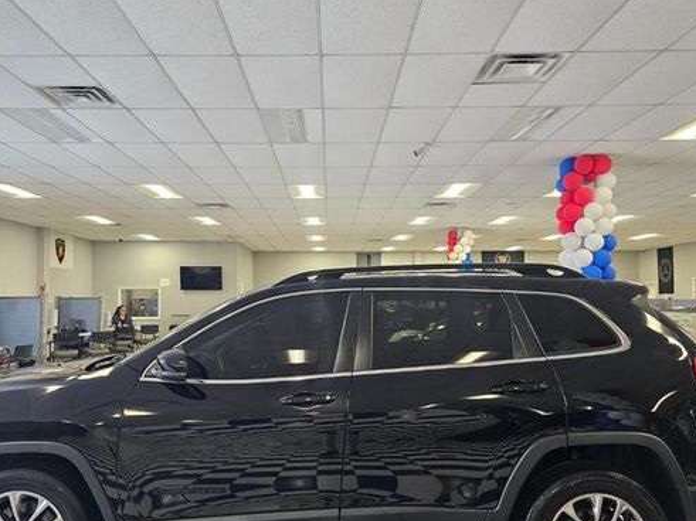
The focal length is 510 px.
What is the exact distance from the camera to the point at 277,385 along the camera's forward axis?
2.15 m

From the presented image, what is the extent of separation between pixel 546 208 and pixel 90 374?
30.3 ft

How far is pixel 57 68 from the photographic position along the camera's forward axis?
3731mm

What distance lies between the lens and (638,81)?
4.23 metres

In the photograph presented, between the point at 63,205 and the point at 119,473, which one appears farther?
the point at 63,205

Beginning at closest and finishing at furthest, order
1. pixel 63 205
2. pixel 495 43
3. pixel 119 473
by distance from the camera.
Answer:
1. pixel 119 473
2. pixel 495 43
3. pixel 63 205

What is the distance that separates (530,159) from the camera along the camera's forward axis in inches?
254

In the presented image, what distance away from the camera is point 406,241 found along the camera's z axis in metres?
15.0

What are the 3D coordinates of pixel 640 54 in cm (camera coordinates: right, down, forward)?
(202, -143, 378)

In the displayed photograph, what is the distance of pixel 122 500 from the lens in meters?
2.04

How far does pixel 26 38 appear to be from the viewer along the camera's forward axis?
331cm

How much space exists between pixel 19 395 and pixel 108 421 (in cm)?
43

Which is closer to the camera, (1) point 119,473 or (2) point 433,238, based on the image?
(1) point 119,473

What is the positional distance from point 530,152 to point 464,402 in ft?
15.4

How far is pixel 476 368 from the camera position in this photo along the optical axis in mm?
2204

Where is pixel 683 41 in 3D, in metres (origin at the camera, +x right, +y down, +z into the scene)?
(2.22, -1.44, 3.63)

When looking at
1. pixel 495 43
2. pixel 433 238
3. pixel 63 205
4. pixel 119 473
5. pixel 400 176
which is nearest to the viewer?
pixel 119 473

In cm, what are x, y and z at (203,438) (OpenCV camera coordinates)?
(-61, 75, 207)

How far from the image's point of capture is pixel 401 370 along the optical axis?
220cm

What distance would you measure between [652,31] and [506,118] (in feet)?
5.18

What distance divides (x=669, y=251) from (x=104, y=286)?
61.1 feet

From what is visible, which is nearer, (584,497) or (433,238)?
(584,497)

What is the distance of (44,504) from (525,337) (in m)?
2.19
